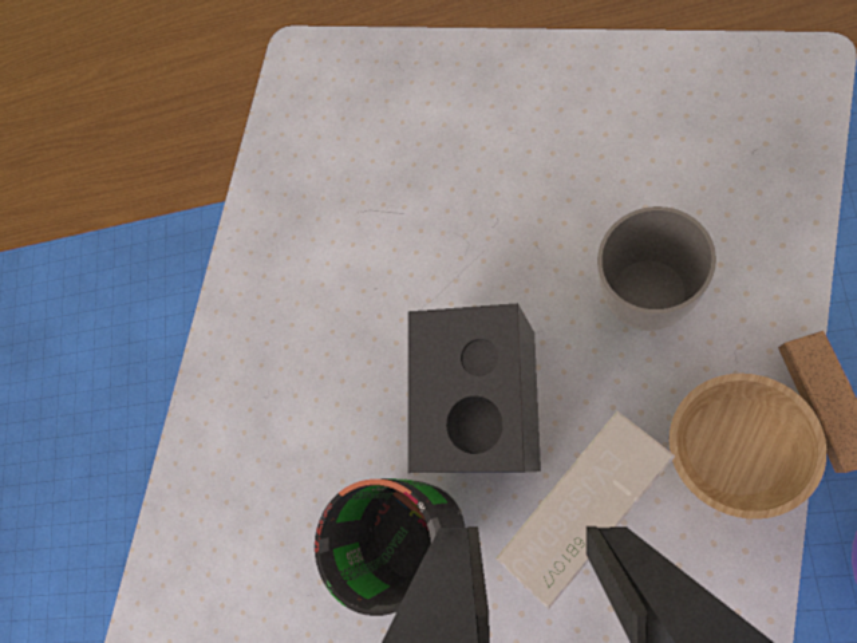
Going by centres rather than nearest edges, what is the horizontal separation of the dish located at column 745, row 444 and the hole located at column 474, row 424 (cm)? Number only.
11.2
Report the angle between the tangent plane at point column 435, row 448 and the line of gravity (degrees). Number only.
90
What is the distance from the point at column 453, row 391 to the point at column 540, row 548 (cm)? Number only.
8.5
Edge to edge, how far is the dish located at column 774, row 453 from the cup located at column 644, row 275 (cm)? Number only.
2.9
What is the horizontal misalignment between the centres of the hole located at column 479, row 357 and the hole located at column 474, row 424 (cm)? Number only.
2.9
